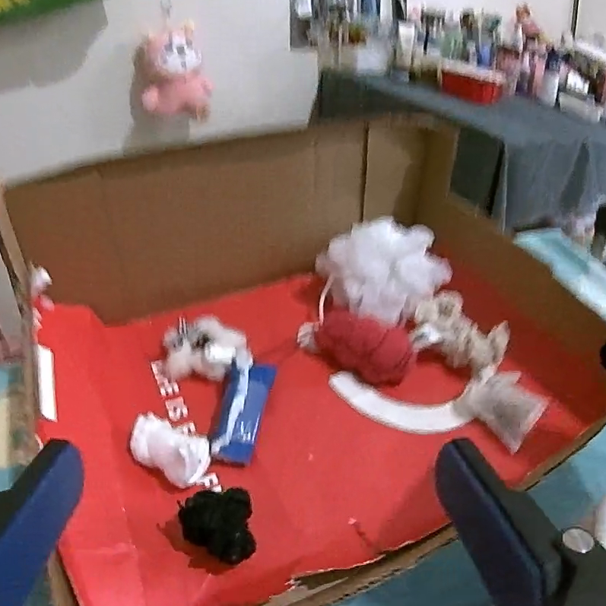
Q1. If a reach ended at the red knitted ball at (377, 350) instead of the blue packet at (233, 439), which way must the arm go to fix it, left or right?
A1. left

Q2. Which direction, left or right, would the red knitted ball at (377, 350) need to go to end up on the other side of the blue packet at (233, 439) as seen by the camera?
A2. left

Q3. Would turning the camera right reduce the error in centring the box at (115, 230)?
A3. no

